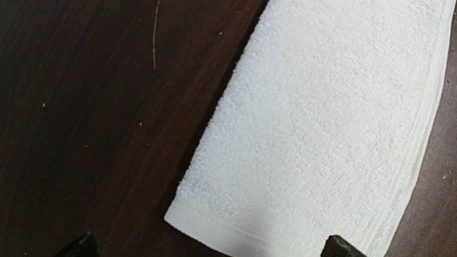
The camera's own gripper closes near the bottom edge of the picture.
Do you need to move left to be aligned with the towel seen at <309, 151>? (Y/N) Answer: N
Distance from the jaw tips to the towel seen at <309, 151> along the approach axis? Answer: 6.1 cm along the approach axis.
